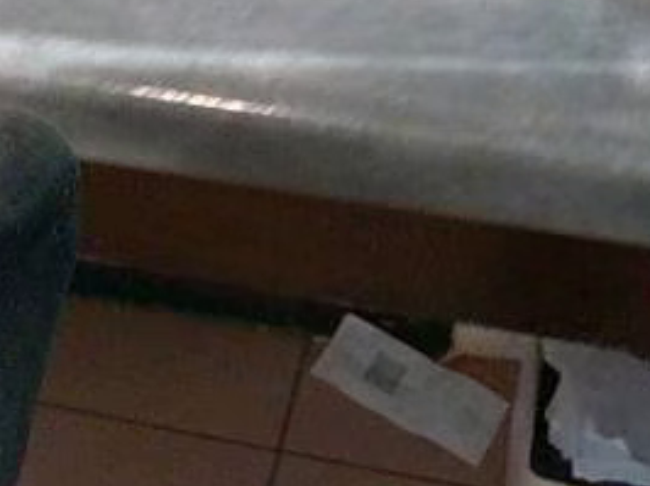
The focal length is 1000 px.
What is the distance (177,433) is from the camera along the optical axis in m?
0.909

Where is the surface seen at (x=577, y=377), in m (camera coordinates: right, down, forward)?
(0.164, 0.086, 0.659)

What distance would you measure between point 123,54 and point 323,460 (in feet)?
2.536

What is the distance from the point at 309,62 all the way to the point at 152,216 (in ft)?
0.120

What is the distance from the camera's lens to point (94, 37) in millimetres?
160

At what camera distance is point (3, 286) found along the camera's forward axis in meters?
0.078

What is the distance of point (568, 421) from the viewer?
2.108ft

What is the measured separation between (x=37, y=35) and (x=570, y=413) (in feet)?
1.777

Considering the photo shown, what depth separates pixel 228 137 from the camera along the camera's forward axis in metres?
0.153

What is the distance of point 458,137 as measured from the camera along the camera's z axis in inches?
5.79

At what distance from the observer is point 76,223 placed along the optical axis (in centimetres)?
10.1

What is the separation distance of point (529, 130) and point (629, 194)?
0.056 ft

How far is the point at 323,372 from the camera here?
943 mm

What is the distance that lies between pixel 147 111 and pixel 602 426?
1.773 ft

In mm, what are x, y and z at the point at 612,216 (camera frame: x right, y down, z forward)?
(42, -4, 146)

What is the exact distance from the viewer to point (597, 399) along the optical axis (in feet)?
2.125

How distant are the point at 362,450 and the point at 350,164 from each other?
2.550 feet

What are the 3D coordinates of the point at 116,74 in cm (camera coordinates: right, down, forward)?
(-3.3, -2.6, 15.5)
